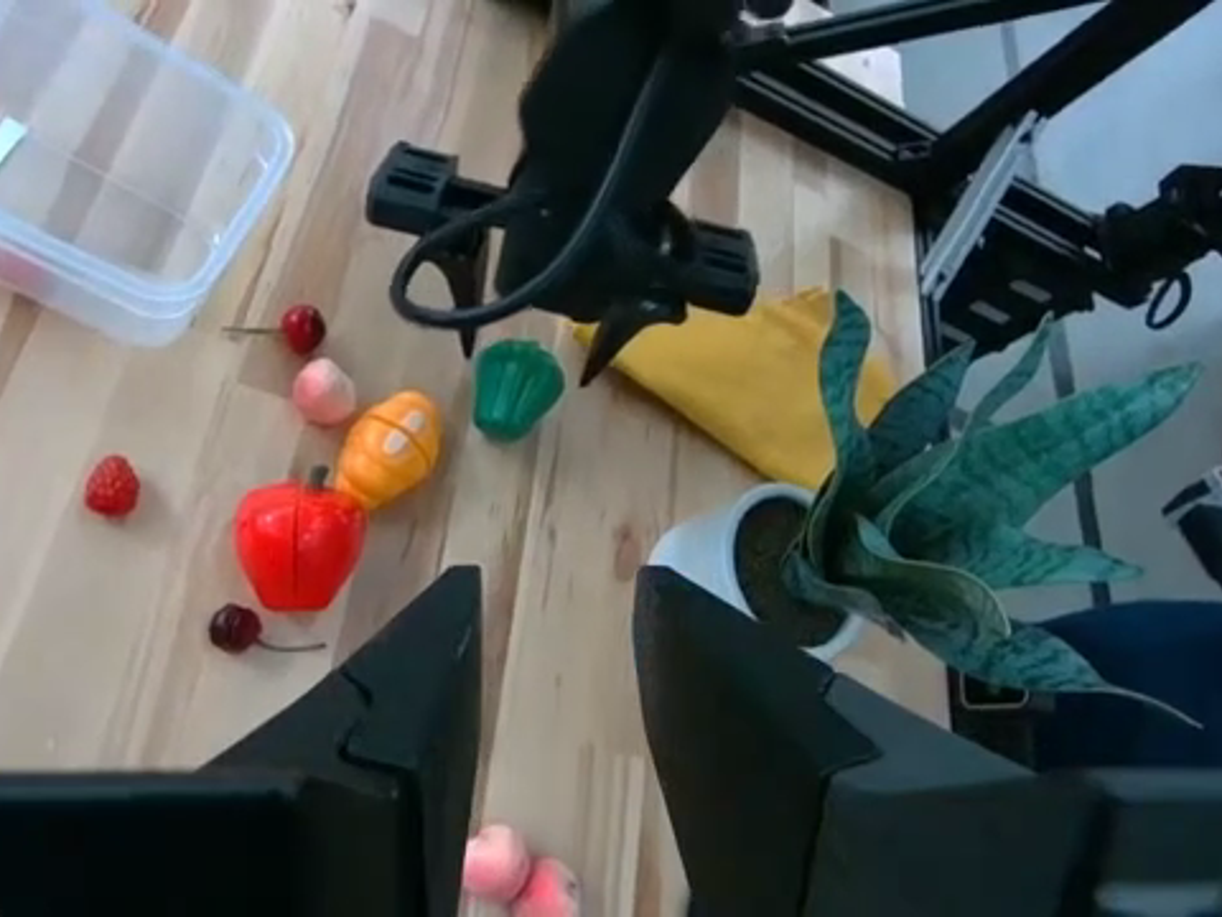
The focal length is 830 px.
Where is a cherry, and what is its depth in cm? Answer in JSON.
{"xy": [232, 625], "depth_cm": 36.5}
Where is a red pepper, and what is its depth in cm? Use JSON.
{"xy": [301, 523], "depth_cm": 36.0}
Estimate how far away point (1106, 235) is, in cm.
78.0
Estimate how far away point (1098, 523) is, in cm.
219.5
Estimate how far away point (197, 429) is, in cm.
40.2
